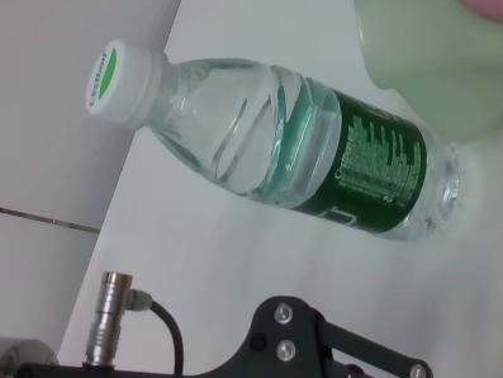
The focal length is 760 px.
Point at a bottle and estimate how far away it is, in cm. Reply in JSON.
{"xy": [266, 132], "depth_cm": 31.7}
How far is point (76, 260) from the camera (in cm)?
75.5
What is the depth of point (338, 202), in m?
0.342
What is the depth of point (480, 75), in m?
0.360
